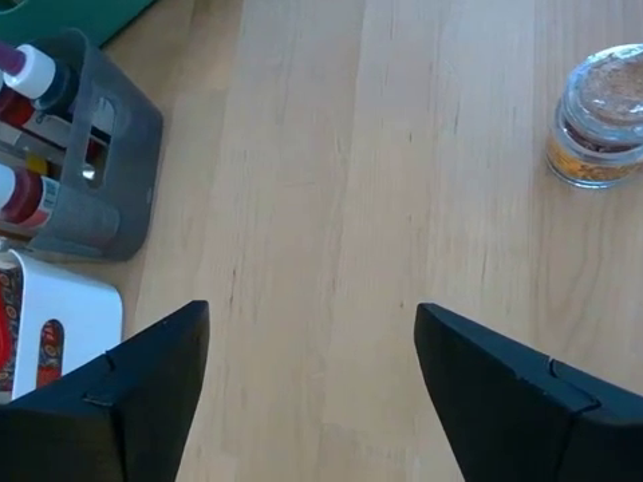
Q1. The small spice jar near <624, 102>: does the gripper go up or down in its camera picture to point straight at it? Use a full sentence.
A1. Per the wrist feed, pointing the jaws at the small spice jar near <624, 102> needs a move up.

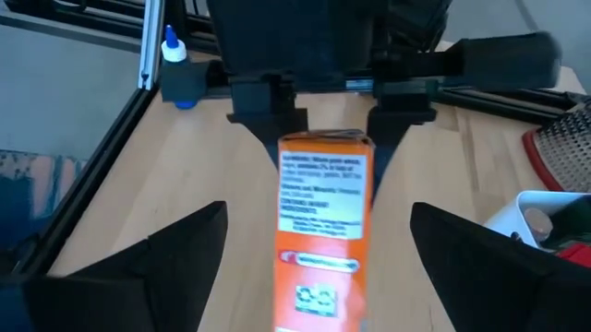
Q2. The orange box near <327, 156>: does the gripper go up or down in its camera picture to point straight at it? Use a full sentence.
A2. Per the wrist feed, pointing the jaws at the orange box near <327, 156> needs a move up.

